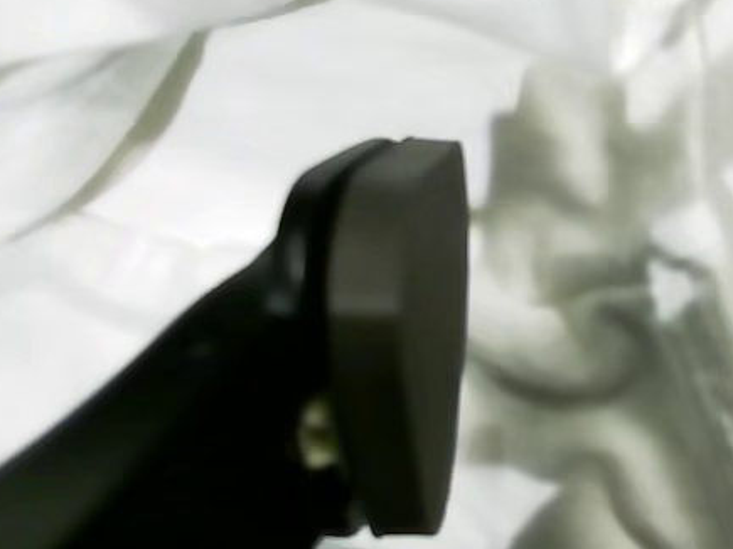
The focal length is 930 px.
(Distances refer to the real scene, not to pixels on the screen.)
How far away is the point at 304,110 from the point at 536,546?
0.096 meters

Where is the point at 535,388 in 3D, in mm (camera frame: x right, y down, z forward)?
(32, 22, 176)

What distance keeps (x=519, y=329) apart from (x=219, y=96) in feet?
0.233

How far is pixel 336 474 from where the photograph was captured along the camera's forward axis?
0.296 ft

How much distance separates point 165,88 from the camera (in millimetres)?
185

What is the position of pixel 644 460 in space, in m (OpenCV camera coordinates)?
(0.052, 0.035, 0.171)

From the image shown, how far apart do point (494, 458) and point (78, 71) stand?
0.106m

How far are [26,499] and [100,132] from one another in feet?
0.426

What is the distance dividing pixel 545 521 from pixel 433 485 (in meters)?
0.098

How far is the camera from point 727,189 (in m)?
0.140

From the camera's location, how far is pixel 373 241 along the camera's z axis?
83 millimetres

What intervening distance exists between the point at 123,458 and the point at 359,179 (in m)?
0.032

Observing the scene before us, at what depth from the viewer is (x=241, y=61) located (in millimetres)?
181

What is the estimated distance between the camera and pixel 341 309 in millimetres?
82

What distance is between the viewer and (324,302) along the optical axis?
0.274 feet

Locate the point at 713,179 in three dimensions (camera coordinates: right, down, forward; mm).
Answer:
(55, -15, 140)

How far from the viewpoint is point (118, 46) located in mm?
180

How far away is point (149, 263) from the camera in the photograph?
193mm
